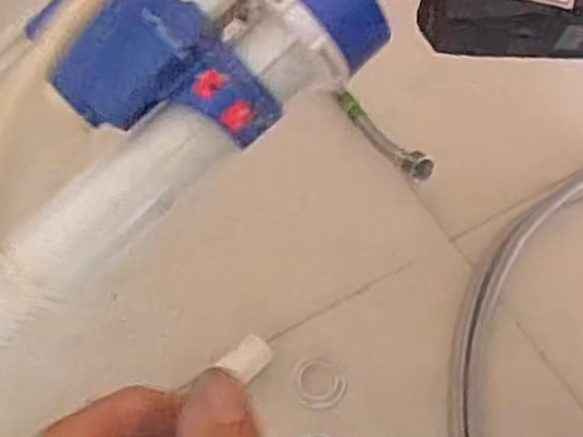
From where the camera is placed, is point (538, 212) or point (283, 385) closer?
point (283, 385)

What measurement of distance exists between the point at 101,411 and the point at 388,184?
44.6cm

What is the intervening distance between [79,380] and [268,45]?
0.332 meters

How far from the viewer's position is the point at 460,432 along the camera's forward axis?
1.688 ft

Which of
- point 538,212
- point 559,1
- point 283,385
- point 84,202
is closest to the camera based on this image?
point 559,1

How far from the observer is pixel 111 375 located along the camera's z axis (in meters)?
0.539

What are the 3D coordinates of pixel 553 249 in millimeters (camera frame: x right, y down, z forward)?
(206, 26, 581)

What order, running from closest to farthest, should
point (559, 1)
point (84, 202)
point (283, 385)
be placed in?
point (559, 1), point (84, 202), point (283, 385)

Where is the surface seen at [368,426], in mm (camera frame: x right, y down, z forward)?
(54, 145, 507)

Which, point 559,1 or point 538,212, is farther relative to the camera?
point 538,212

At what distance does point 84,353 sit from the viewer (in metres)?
0.538

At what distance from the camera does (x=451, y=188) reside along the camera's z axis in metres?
0.610

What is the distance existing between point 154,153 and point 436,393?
0.315 metres

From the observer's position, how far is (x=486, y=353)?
0.548m

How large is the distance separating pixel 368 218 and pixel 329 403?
16.1cm

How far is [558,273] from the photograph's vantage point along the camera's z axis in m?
0.574

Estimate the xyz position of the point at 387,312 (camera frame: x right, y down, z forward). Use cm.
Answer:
(7.3, 7.3, 55.8)

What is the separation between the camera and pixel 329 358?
0.529 metres

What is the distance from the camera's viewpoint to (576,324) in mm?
559

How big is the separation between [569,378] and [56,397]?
0.374 meters

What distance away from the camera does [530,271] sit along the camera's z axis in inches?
22.66

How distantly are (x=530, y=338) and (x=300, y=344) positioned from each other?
0.577ft
